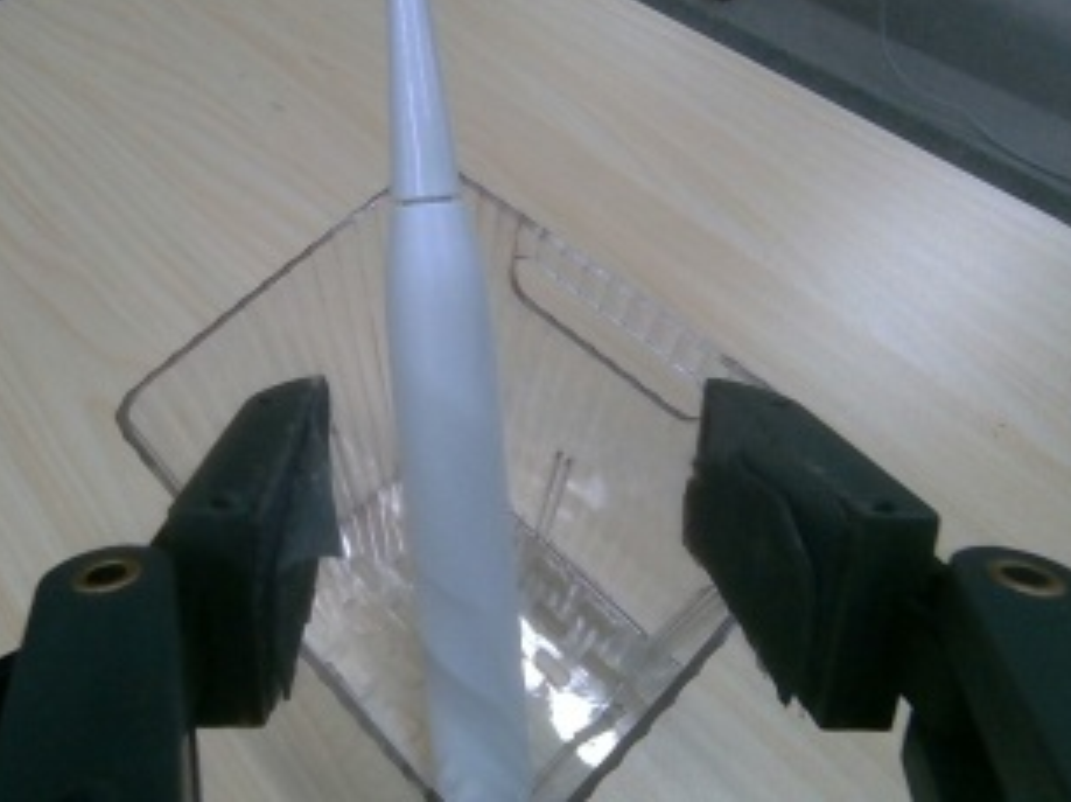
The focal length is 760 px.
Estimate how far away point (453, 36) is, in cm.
40.0
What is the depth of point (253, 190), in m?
0.336
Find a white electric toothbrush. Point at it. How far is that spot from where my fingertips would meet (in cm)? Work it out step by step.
Where the fingertips would meet: pixel (503, 425), depth ≈ 11.2 cm
White electric toothbrush: pixel (446, 418), depth ≈ 16.1 cm
Ahead = object depth − fingertip depth = 16.1 − 11.2 = 4.9 cm
Right of the fingertips ≈ -0.8 cm
Down from the fingertips ≈ 0.1 cm
Distance = √(ahead² + right² + down²) = √(4.9² + (-0.8)² + 0.1²) = 5.0 cm
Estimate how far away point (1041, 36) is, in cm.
140.8
